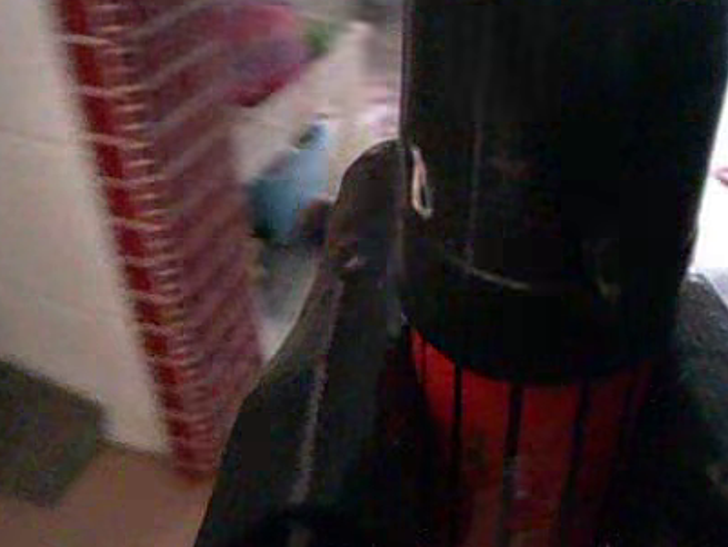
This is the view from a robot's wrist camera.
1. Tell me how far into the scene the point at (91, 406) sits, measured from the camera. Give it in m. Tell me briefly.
The range from the camera to the point at (91, 406) is 0.985 metres.
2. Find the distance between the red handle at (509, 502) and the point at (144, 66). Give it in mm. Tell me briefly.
As the crow flies, the red handle at (509, 502) to the point at (144, 66) is 651 millimetres.
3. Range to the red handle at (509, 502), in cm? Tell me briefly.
The depth of the red handle at (509, 502) is 6.7 centimetres.
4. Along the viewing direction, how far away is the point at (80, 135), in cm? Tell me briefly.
From where the picture was taken, the point at (80, 135) is about 69.6 centimetres away.
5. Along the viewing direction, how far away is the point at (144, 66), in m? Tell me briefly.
Relative to the camera, the point at (144, 66) sits at a depth of 0.652 metres.
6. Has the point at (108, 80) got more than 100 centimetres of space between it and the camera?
No.
